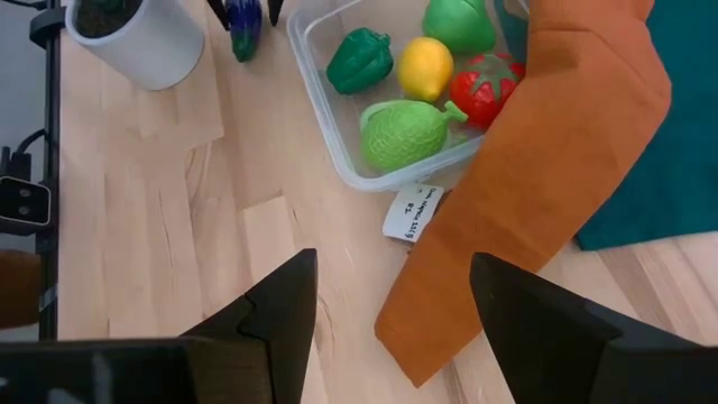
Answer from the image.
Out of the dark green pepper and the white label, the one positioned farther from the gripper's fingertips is the dark green pepper.
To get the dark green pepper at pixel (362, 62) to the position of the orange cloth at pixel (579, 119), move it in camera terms 116mm right, 65mm down and 88mm back.
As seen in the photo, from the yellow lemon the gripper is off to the left.
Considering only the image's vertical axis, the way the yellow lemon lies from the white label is up.
